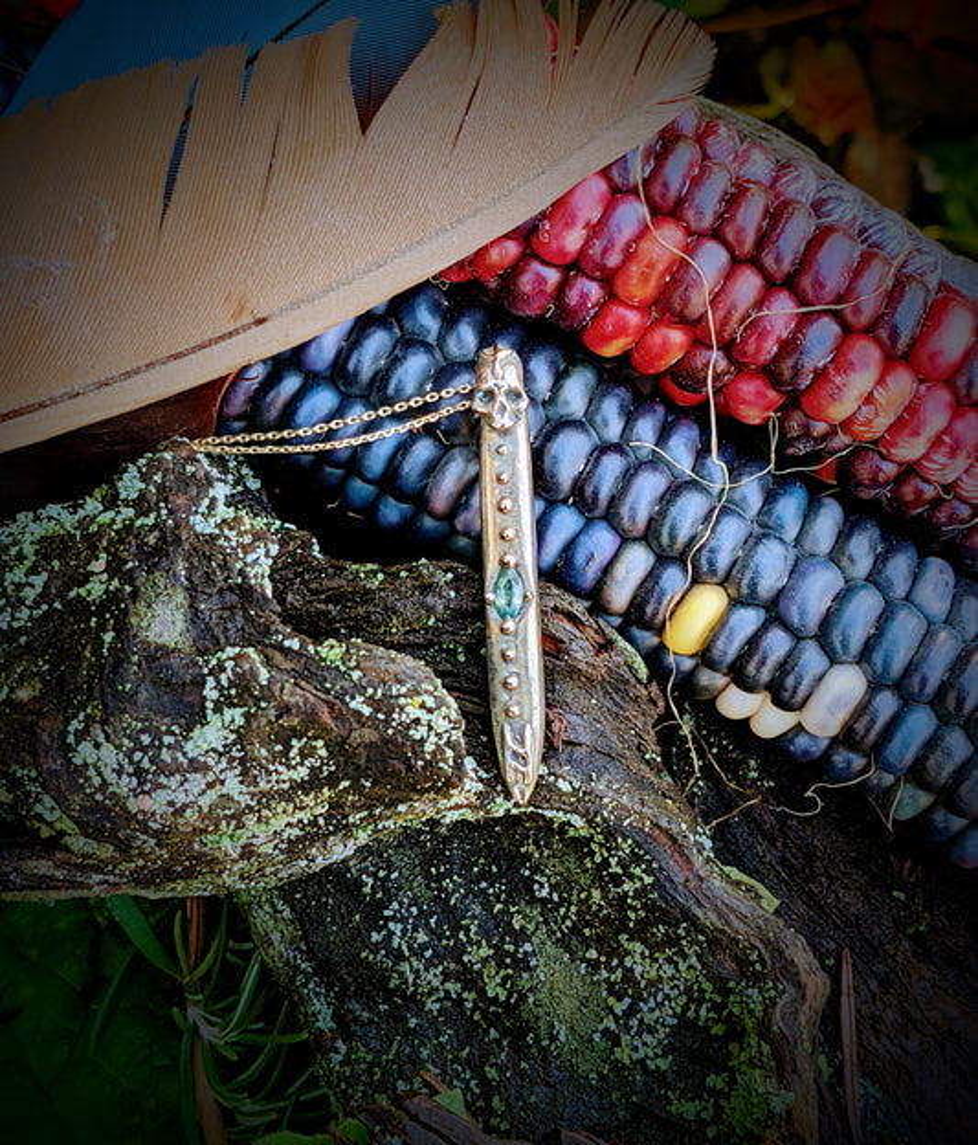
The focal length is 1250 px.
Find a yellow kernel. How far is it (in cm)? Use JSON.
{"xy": [694, 619], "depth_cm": 15.3}
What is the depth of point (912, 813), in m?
0.160
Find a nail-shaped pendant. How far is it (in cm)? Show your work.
Pixel: (509, 567)
Opposite edges: (498, 347), (523, 802)
Apparent size = √((523 - 498)² + (802 - 347)²) = 456 px
Real size ≈ 5.1 cm
Depth = focal length · real size / apparent size = 1250 · 5.1 / 456 = 14.0 cm
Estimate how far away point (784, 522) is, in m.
0.154
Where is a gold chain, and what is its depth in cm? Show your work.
Pixel: (340, 422)
Opposite edges: (197, 448), (468, 400)
Apparent size = √((468 - 197)² + (448 - 400)²) = 275 px
Real size ≈ 3.2 cm
Depth = focal length · real size / apparent size = 1250 · 3.2 / 275 = 14.5 cm
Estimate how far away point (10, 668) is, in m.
0.131
